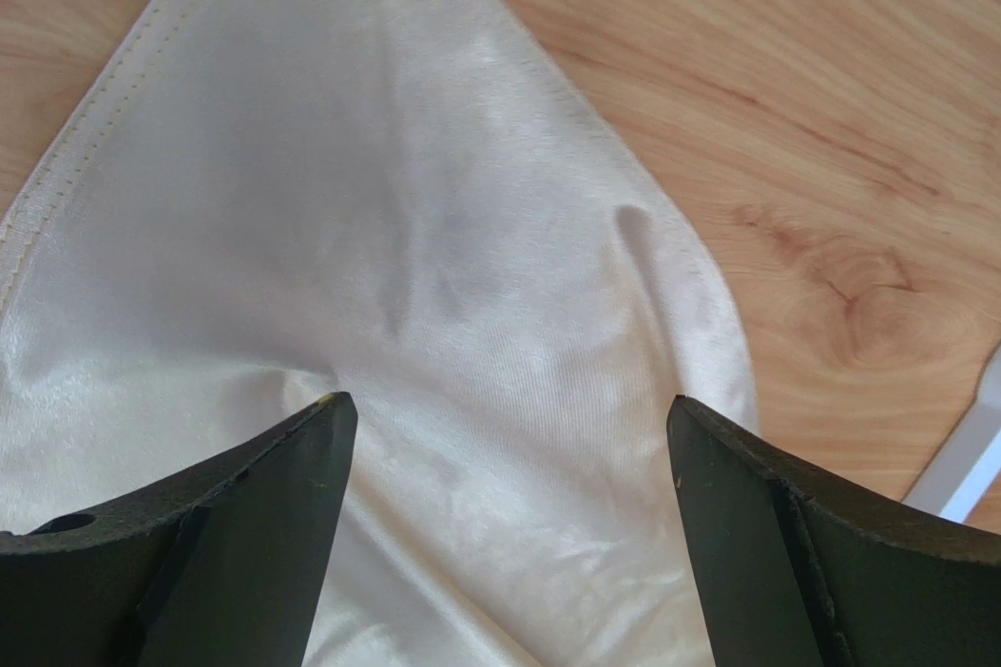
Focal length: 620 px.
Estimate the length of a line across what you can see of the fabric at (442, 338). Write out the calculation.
Actual size: about 26.2 cm
Opposite edges: (7, 214), (757, 428)
Size in the image = sqrt((757 - 7)^2 + (428 - 214)^2) = 780 px
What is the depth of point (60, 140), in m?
0.132
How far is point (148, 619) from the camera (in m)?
0.066
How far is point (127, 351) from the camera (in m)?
0.150
